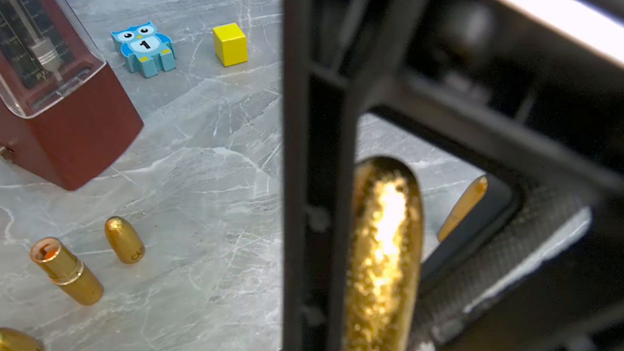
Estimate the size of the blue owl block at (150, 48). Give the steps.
Real span ≈ 5.1 cm
Endpoints: (124, 56), (171, 42)
Span in pixels = sqrt((171 - 124)^2 + (56 - 42)^2) = 49 px
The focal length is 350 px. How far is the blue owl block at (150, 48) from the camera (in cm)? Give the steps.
Depth = focal length * real span / span in pixels = 350 * 5.1 / 49 = 36.4 cm
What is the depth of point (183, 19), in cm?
45.0
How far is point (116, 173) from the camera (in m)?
0.308
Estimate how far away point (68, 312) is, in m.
0.241
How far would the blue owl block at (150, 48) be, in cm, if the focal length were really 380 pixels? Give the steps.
Depth = focal length * real span / span in pixels = 380 * 5.1 / 49 = 39.6 cm
